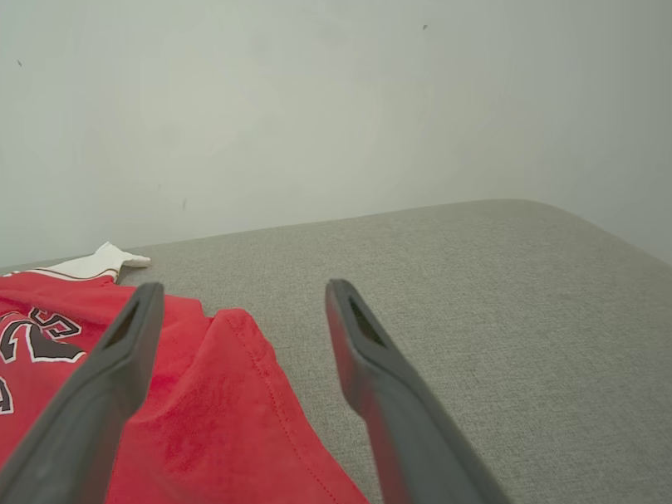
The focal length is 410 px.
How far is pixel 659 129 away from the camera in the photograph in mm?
691

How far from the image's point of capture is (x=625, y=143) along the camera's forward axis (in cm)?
69.2

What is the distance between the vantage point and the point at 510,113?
2.117 ft

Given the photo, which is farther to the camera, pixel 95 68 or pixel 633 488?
pixel 95 68

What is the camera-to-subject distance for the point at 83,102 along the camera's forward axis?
1.754ft

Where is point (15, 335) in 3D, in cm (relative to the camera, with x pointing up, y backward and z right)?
(-5.5, -23.1, -20.7)

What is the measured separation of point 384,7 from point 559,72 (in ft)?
0.88

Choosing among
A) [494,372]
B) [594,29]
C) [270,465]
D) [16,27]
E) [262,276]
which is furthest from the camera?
[594,29]

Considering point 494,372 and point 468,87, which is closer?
point 494,372

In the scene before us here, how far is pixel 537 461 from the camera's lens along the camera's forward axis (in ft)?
0.72

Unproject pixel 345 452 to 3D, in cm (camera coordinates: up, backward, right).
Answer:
(-10.6, -22.1, 0.4)

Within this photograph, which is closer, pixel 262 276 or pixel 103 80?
pixel 262 276

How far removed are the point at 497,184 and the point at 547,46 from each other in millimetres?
199

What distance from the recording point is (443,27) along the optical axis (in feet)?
1.91

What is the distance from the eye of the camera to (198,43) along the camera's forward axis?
53.4 cm

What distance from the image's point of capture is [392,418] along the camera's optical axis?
0.248 feet

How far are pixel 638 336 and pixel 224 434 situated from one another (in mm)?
272

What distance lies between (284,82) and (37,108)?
1.202ft

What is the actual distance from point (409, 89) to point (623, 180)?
378 mm

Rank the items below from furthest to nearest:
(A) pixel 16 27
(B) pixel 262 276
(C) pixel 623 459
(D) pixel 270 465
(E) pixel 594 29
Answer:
(E) pixel 594 29, (A) pixel 16 27, (B) pixel 262 276, (C) pixel 623 459, (D) pixel 270 465

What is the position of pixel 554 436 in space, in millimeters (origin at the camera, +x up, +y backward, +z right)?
(-95, -233, 111)

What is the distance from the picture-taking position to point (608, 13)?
610 mm

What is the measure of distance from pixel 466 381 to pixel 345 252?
0.18 metres
